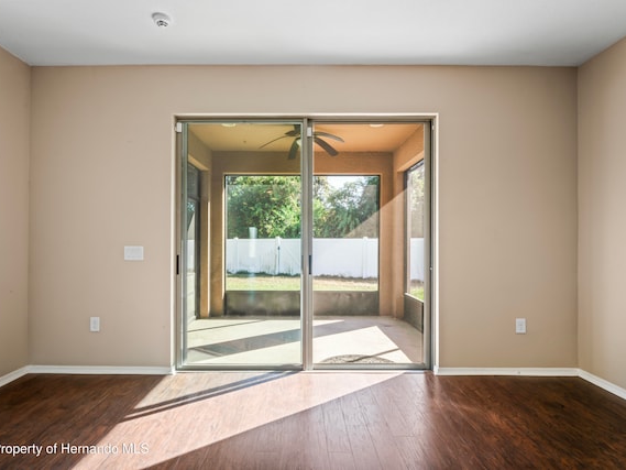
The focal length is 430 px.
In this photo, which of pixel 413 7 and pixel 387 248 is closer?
pixel 413 7

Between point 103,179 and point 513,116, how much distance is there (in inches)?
142

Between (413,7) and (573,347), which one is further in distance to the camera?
(573,347)

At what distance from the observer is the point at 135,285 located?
3701 millimetres

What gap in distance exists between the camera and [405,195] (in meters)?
3.87

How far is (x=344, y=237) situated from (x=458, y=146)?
49.4 inches

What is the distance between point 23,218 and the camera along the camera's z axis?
361cm

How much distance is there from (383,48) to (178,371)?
321cm

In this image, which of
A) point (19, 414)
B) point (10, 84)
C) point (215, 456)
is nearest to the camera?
point (215, 456)

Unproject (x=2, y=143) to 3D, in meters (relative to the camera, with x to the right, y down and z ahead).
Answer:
(-2.49, -0.73, 3.37)

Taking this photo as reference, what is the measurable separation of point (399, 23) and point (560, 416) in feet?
9.49

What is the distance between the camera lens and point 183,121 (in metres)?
3.81

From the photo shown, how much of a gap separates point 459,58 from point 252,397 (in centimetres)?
319

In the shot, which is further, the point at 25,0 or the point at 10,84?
the point at 10,84

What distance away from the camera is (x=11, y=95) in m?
3.47

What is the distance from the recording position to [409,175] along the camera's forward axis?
3877mm

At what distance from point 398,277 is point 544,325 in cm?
129

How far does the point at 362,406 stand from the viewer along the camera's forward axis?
3.04 m

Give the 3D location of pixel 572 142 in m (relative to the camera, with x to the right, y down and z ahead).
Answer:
(2.24, -0.80, 3.79)

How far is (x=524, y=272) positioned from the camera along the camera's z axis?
377 centimetres

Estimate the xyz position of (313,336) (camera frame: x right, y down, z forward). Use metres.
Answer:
(0.00, 0.90, 3.83)

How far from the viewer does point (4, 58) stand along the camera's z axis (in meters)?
3.38

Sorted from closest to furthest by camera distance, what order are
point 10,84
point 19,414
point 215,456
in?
1. point 215,456
2. point 19,414
3. point 10,84
